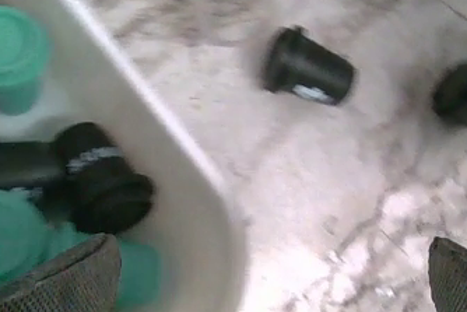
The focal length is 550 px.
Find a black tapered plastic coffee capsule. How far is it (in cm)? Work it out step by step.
Position in the image: (304, 69)
Edge pixels: (267, 55), (354, 75)
Size in the image = √((354 − 267)² + (75 − 55)²) = 89 px
Physical size ≈ 4.6 cm
Depth = focal length × physical size / size in the image = 550 × 4.6 / 89 = 28.4 cm
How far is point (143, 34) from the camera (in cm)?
28.4
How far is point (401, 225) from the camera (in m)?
0.287
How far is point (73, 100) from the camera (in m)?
0.246
